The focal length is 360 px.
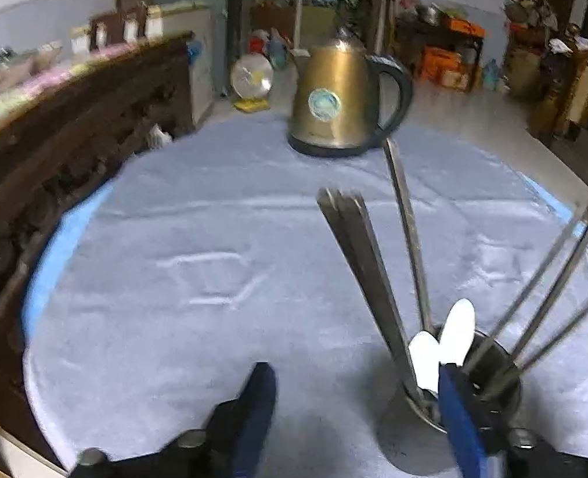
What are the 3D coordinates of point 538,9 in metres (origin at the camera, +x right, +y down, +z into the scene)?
(3.176, -3.419, 3.355)

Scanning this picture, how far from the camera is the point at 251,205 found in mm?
500

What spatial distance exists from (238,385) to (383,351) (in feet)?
0.449

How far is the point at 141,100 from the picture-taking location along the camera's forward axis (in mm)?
704

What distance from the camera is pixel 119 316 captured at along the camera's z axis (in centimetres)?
34.5

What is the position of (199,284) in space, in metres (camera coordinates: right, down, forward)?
(-0.105, 0.048, 0.383)

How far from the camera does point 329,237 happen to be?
44.4 cm

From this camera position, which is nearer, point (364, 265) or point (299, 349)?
point (364, 265)

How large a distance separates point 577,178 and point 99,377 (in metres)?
3.017

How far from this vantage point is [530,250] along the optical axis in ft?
1.403

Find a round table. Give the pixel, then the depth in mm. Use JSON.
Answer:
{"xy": [192, 252], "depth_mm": 423}

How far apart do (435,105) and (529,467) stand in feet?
11.392

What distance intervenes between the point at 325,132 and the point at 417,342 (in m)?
0.482

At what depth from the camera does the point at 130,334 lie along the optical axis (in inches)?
12.90

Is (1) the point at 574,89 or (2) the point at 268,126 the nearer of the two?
(2) the point at 268,126

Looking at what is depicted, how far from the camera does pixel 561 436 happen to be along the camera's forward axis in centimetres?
22.0

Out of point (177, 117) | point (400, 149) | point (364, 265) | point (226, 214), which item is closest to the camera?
point (364, 265)

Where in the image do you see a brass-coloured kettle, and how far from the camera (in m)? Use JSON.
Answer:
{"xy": [346, 104], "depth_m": 0.568}

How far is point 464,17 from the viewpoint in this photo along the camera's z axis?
144.80 inches
